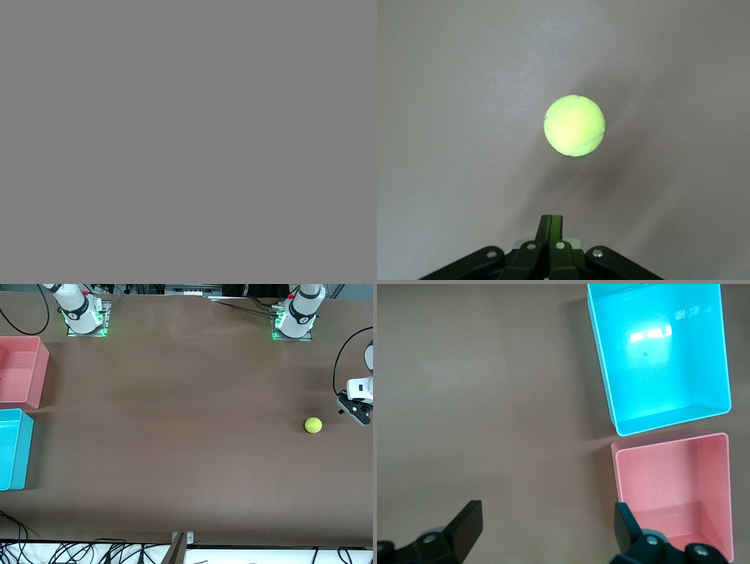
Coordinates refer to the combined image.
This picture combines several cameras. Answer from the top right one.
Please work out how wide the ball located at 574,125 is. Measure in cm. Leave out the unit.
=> 6.3
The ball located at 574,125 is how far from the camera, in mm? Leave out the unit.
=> 225
